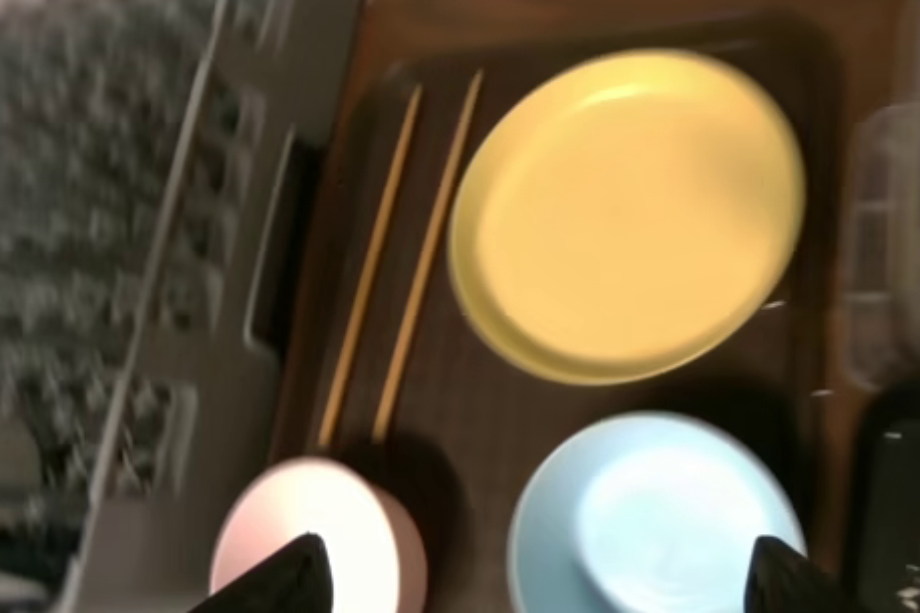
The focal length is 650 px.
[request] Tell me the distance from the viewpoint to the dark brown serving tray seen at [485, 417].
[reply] Looks like 0.358 meters.
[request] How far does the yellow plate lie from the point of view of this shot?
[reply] That's 0.351 meters.
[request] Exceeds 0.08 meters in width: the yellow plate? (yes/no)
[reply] yes
